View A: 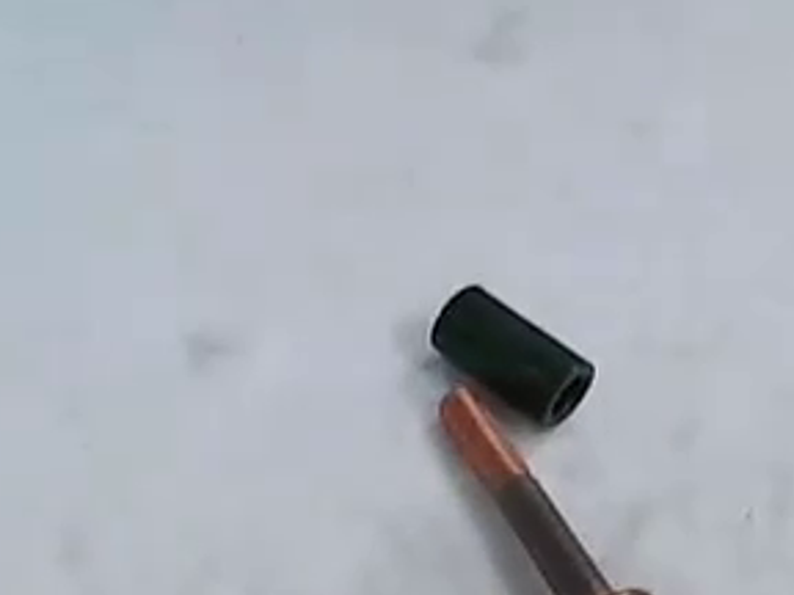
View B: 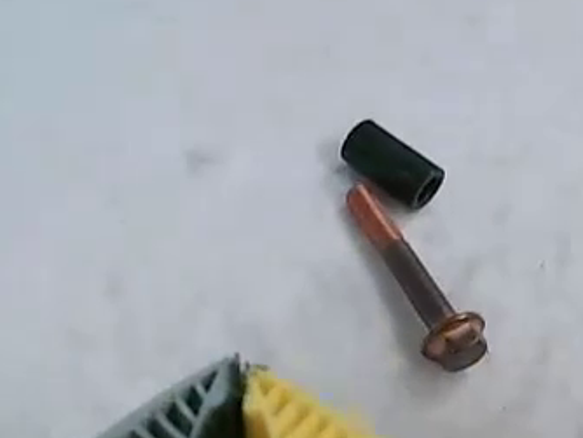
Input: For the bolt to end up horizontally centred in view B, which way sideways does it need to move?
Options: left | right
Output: left
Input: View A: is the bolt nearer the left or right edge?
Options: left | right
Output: right
